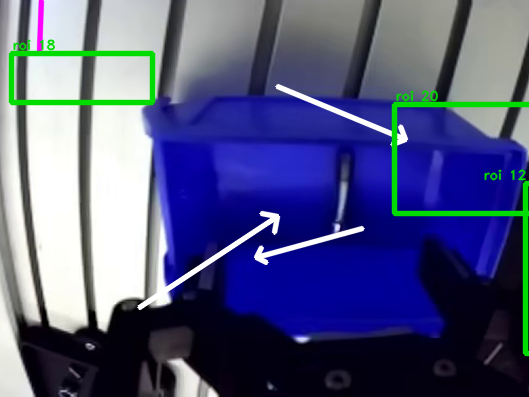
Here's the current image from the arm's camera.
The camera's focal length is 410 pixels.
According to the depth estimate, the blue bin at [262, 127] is 16.2 centimetres from the camera.
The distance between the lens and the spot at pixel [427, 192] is 23.1 centimetres.
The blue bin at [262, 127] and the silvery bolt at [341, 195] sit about 8.1 centimetres from each other.
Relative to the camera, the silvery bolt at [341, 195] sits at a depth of 22.4 centimetres.
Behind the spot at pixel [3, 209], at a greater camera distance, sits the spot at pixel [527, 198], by 93.3 centimetres.
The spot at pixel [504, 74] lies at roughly 19.7 centimetres from the camera.
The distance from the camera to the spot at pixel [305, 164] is 22.9 centimetres.
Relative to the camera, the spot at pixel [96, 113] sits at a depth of 22.3 centimetres.
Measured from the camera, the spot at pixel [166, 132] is 15.3 centimetres away.
